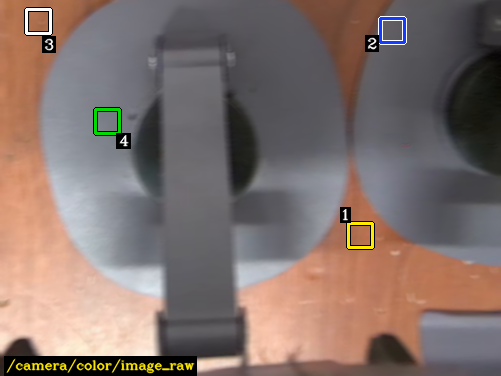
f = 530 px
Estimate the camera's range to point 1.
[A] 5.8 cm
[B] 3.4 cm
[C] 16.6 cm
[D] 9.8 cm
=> [C] 16.6 cm
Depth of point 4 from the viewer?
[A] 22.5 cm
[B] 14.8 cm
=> [B] 14.8 cm
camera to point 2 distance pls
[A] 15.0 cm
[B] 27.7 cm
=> [A] 15.0 cm
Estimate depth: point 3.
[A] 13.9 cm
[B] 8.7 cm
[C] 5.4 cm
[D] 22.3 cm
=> [A] 13.9 cm
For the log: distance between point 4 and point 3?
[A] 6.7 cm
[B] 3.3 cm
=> [B] 3.3 cm
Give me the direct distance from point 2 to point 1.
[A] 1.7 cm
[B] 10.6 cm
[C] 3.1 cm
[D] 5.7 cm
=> [D] 5.7 cm
